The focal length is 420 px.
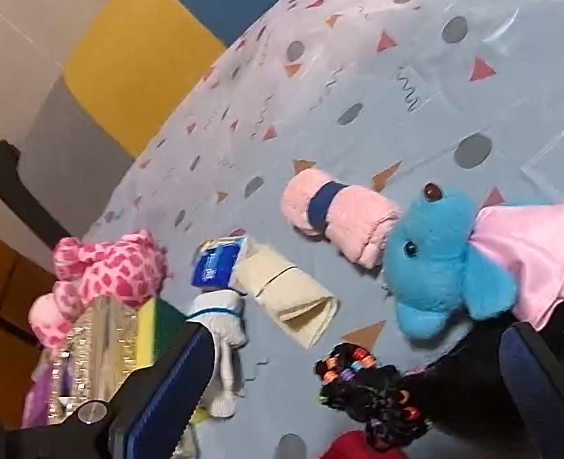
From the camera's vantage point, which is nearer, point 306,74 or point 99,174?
point 306,74

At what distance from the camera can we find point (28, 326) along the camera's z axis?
1346 millimetres

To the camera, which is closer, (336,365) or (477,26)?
(336,365)

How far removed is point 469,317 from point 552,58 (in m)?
0.208

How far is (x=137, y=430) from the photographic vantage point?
7.3 cm

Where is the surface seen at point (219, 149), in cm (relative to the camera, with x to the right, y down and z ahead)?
(-9.7, -12.0, 62.7)

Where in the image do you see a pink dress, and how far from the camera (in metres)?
(538, 253), 0.159 metres

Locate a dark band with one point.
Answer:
(323, 204)

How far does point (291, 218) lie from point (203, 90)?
576 mm

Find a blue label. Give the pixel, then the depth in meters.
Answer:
(218, 263), 0.398 meters

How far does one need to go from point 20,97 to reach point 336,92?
1233mm

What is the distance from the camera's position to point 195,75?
0.928 meters

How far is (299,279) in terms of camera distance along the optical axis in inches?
12.19

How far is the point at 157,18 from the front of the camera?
873 millimetres

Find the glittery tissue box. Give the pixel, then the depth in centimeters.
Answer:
[93,360], 31.8 centimeters

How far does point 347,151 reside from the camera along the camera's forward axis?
38.4 centimetres

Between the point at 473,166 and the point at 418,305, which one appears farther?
the point at 473,166

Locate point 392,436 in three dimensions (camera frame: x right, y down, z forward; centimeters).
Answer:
(5.1, 10.4, 18.5)

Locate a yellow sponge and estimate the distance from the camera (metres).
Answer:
(148,333), 0.342 metres

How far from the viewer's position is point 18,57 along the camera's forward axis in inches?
42.80

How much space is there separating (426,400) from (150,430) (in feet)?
0.480

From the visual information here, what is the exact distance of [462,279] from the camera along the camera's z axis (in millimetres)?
182
